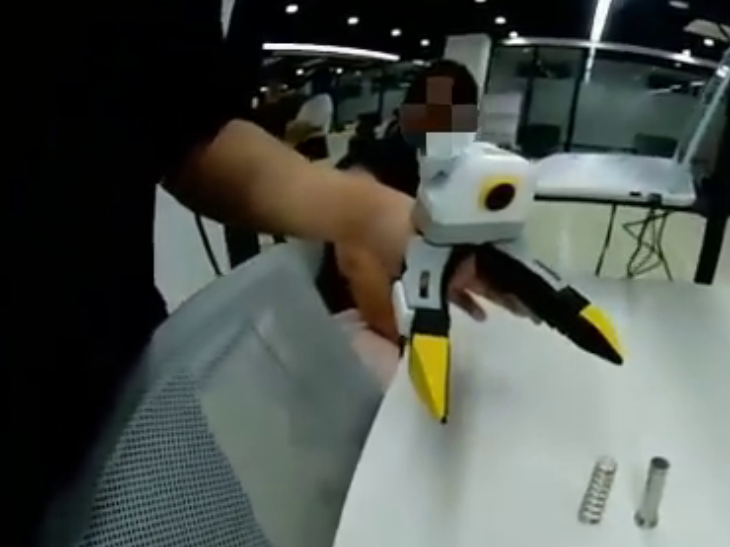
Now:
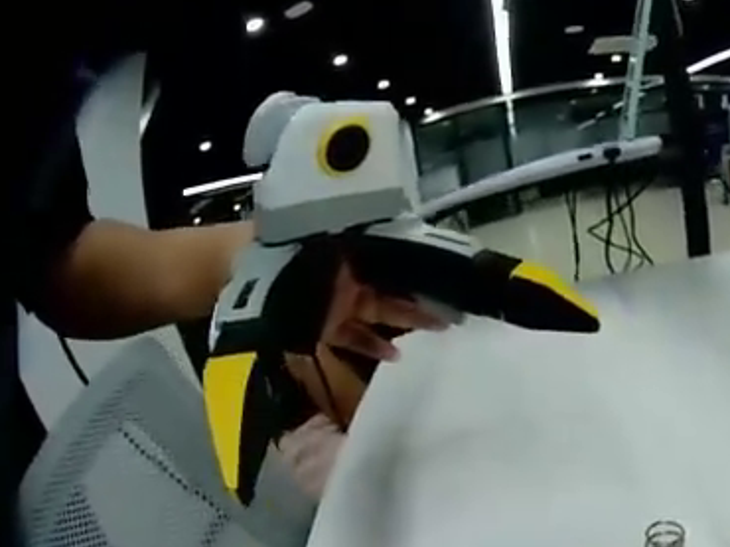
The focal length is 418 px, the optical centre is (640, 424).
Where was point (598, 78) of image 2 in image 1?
[686, 54]
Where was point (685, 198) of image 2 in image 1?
[707, 229]
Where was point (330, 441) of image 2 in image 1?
[360, 338]
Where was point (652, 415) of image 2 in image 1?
[626, 403]
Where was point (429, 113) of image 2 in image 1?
[513, 36]
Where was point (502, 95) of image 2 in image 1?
[588, 41]
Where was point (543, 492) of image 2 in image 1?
[551, 431]
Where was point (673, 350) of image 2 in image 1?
[655, 362]
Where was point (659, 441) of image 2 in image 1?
[626, 421]
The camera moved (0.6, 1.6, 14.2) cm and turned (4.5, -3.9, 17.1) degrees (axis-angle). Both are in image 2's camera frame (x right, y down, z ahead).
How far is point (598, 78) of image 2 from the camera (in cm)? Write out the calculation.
Same point in image 1: (686, 54)
Lens distortion: too large to triangulate
Depth: about 394.5 cm
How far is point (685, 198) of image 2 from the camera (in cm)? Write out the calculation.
Same point in image 1: (707, 229)
Lens distortion: too large to triangulate
Depth: about 54.0 cm
